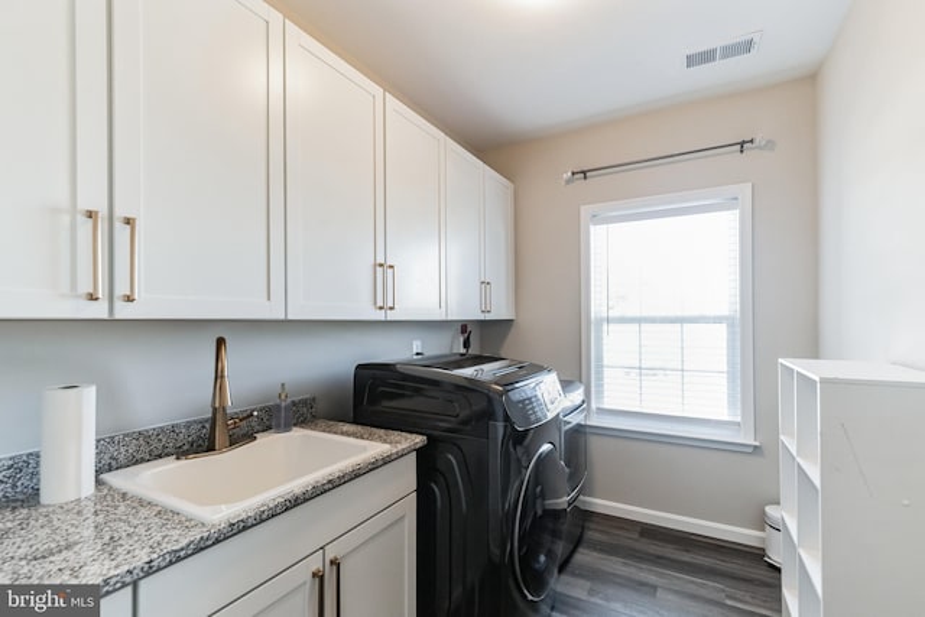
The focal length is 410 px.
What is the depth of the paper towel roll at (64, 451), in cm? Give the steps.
Endpoints: (68, 384), (66, 502)
Real size ≈ 28.1 cm
Size in the image = √((68 − 66)² + (502 − 384)²) = 118 px
Depth = focal length × real size ÷ size in the image = 410 × 28.1 ÷ 118 = 97.6 cm
